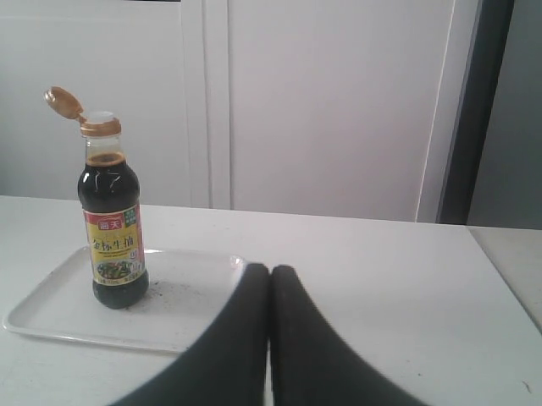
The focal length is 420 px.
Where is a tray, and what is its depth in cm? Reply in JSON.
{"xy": [192, 283], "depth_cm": 56.8}
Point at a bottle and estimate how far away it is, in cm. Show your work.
Position in the image: (107, 186)
Endpoints: (86, 117), (132, 303)
Size in pixels = √((132 - 86)² + (303 - 117)²) = 192 px
Real size ≈ 23.2 cm
Depth = focal length · real size / size in pixels = 420 · 23.2 / 192 = 50.8 cm
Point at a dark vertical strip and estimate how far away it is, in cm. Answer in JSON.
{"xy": [489, 51], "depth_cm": 99.0}
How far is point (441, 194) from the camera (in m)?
1.159
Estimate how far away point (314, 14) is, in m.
1.019
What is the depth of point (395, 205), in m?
1.194
